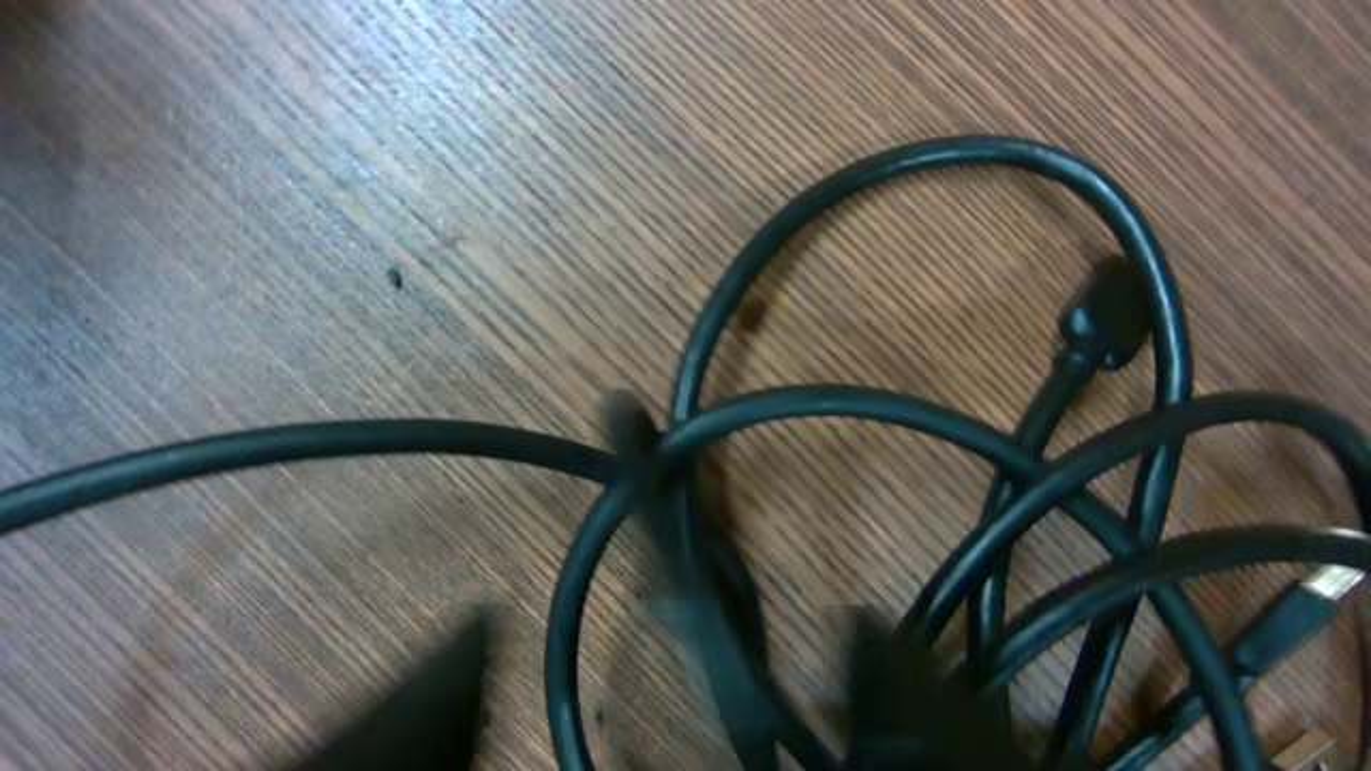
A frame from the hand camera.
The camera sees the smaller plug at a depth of 13.6 centimetres.
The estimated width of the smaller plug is 1.8 centimetres.
